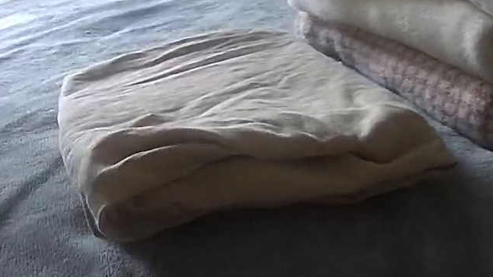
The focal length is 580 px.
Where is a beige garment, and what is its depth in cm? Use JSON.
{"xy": [175, 133], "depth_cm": 30.1}
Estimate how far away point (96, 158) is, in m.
0.29
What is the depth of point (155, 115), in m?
0.35
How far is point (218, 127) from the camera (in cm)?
30.7
